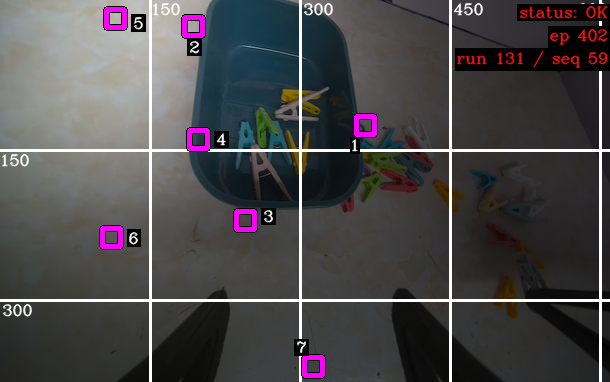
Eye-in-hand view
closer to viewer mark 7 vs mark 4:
mark 4
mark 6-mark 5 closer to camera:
mark 6
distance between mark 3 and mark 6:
121mm
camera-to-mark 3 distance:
235mm
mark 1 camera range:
324mm
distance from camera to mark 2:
293mm
